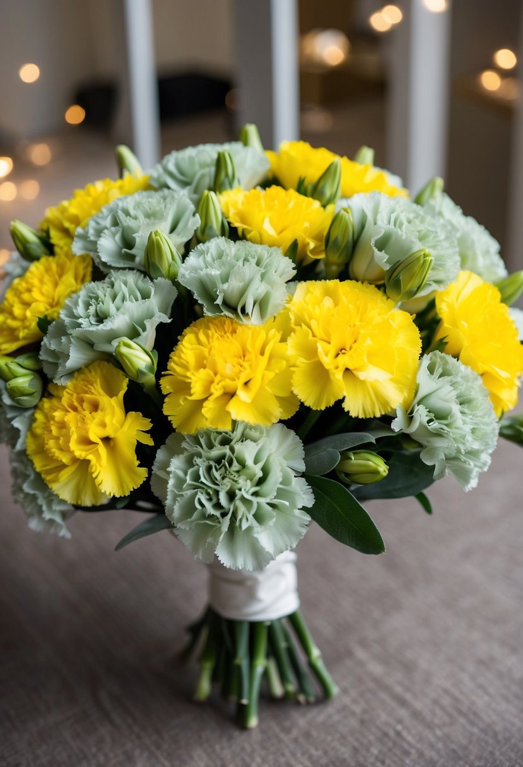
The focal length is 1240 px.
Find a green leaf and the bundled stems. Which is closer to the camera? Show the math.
Green leaf: at (344, 516), depth ≈ 56.3 cm
Bundled stems: at (258, 661), depth ≈ 65.0 cm
Comparison: 56.3 < 65.0
Closer: green leaf
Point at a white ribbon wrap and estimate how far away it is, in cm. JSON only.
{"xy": [255, 590], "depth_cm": 63.7}
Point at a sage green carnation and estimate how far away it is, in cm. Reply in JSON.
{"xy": [235, 493], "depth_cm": 53.7}
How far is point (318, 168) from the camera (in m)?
0.622
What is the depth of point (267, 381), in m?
0.538
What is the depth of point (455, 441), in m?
0.553
